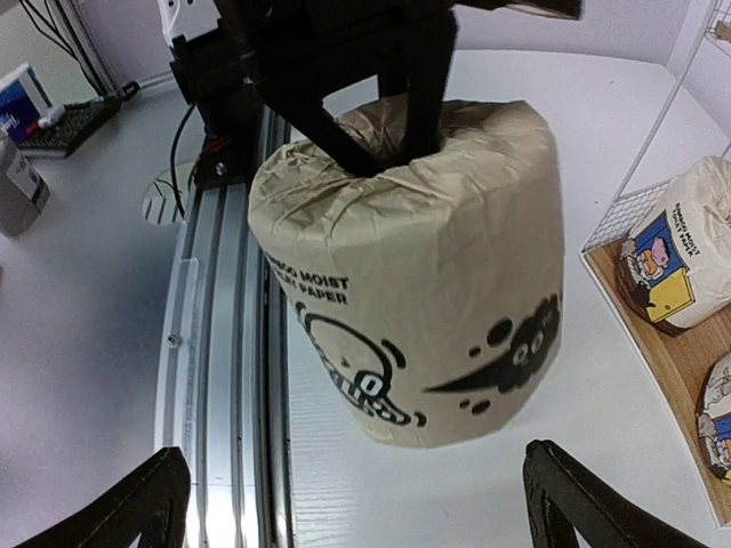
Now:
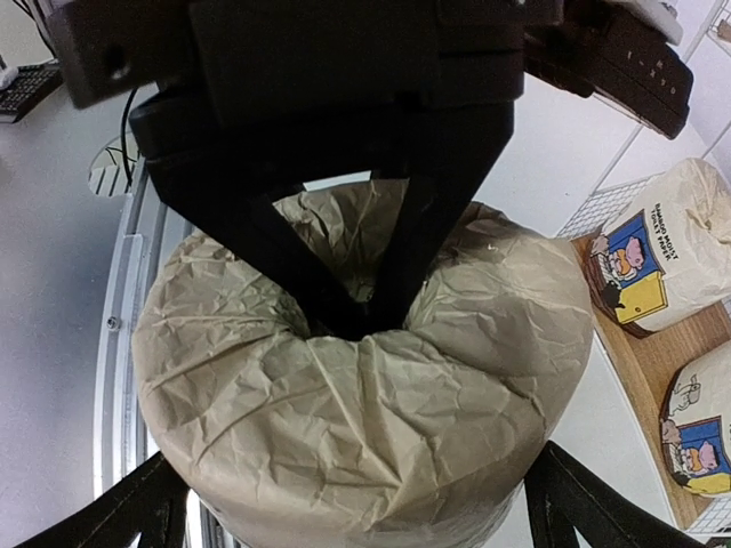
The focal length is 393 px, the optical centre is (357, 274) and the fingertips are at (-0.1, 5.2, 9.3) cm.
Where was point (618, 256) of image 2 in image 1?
[645, 257]
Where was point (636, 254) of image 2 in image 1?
[661, 253]
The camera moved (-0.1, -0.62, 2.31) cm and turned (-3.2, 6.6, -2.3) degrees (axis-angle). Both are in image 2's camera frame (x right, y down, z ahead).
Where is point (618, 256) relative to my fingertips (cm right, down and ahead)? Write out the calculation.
In image 1: (645, 257)
Lens distortion: too large to triangulate
Depth: about 25.5 cm
Right of the camera: about 20.0 cm
Down from the camera: about -1.4 cm
Offset = (right, down, depth) - fingertips = (20.0, -1.4, 25.5) - (-0.1, 5.2, 9.3) = (20.1, -6.6, 16.2) cm
Between the fingers? no
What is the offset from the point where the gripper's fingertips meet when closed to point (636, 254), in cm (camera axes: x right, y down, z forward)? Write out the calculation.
In image 1: (661, 253)
Lens distortion: too large to triangulate
Depth: about 23.5 cm
Right of the camera: about 20.2 cm
Down from the camera: about -1.5 cm
Offset = (right, down, depth) - fingertips = (20.2, -1.5, 23.5) - (-0.1, 5.2, 9.3) = (20.3, -6.7, 14.2) cm
Between the fingers? no
